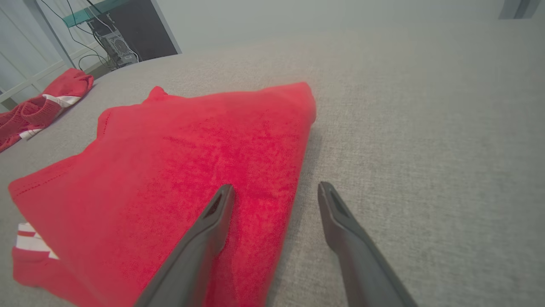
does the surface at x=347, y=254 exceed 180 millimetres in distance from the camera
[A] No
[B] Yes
[A] No

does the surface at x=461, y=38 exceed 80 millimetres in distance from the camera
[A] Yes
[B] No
[A] Yes

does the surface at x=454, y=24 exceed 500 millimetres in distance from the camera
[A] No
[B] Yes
[A] No

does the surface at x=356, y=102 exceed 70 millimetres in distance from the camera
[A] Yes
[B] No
[A] Yes

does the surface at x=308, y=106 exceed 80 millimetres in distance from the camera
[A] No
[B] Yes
[B] Yes

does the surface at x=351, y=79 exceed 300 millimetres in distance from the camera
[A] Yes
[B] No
[B] No

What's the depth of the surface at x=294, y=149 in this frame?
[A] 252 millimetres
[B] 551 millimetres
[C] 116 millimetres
[C] 116 millimetres

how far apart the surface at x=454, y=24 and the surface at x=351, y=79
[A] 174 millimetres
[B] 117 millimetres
[A] 174 millimetres

